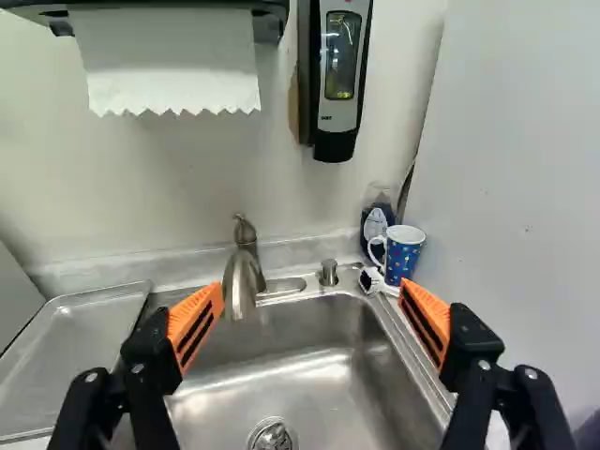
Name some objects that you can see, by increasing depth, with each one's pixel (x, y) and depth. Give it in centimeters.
metal faucet: [243, 279]; 32.9 cm
wall soap dispenser: [334, 35]; 35.7 cm
blue patterned mug: [403, 244]; 50.6 cm
white scrub brush: [371, 281]; 53.9 cm
dish soap bottle: [378, 212]; 56.9 cm
stainless steel sink: [337, 366]; 60.4 cm

